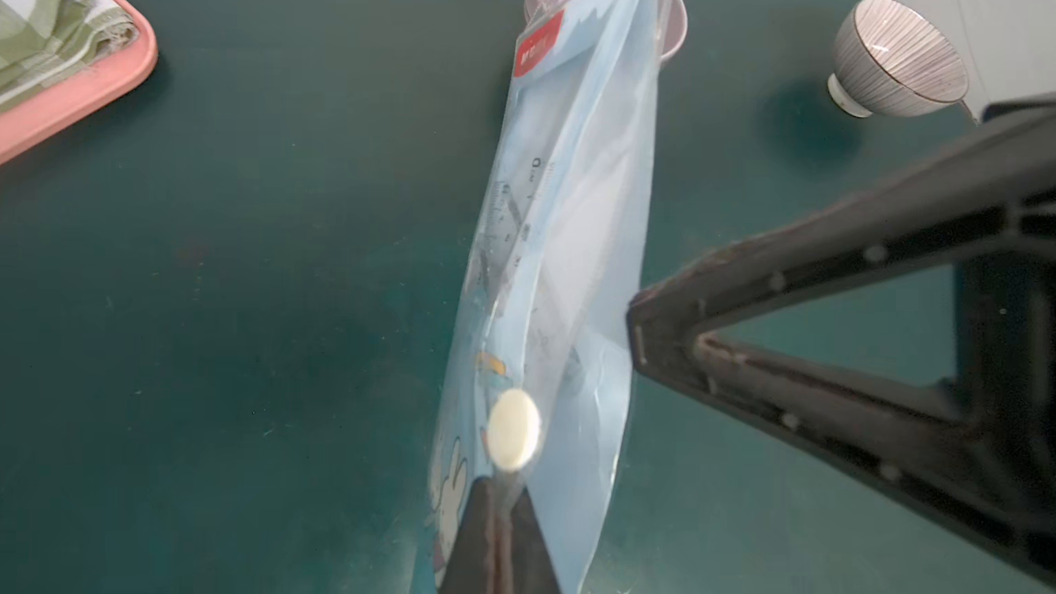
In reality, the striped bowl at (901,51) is 11.4 cm wide.
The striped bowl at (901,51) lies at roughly 42.4 cm from the camera.
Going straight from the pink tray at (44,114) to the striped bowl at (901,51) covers 64.5 cm.
